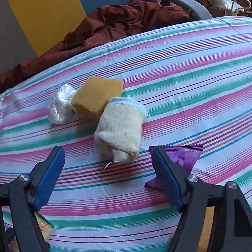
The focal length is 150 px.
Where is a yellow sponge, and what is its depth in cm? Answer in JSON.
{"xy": [96, 98], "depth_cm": 20.0}
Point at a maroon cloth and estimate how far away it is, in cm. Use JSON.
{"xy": [123, 19], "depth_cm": 45.5}
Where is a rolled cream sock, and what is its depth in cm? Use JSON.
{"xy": [121, 129], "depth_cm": 16.8}
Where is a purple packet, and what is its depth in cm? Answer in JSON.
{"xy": [184, 156], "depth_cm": 12.8}
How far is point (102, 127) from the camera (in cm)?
17.9
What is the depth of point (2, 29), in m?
0.676
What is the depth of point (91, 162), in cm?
19.7
